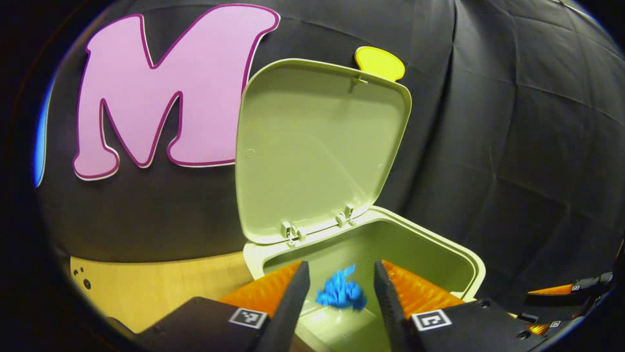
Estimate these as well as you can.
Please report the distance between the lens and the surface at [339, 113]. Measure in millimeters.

170 mm

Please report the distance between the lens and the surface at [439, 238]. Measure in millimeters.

204 mm

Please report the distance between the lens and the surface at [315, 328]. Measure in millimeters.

319 mm

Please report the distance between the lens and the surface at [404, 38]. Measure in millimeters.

372 mm

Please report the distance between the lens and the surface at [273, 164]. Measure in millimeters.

165 mm

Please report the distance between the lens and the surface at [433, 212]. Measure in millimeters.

714 mm

